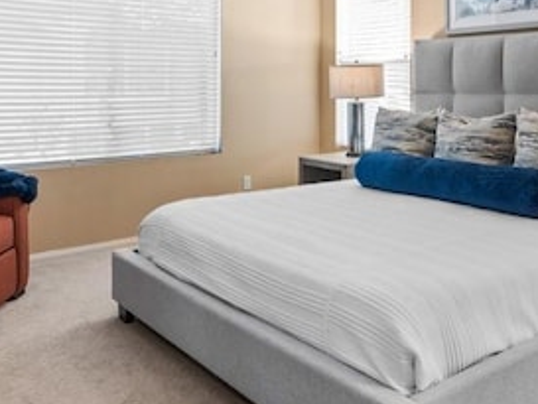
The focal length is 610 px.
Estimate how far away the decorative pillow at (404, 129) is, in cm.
354.9
